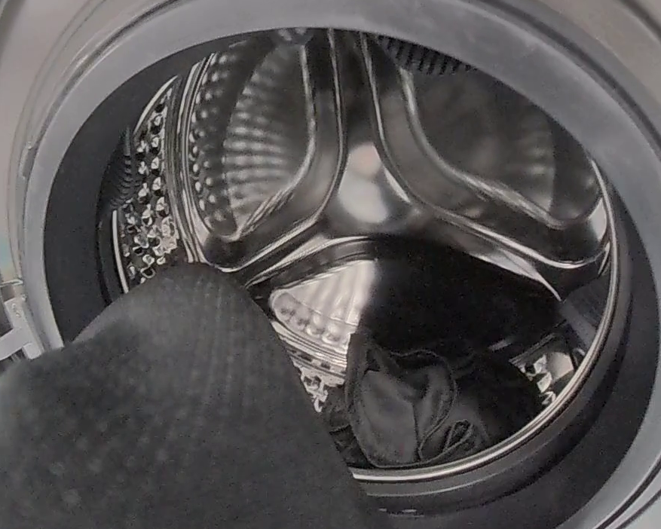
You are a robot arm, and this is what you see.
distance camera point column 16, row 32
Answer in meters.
0.118 meters.
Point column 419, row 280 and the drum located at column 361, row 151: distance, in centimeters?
15.7 centimeters.
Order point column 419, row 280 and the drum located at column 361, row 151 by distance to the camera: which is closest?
The drum located at column 361, row 151.
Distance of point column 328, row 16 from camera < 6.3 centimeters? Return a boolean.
False
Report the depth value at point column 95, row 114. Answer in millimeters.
126 millimeters.
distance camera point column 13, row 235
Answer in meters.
0.179 meters.
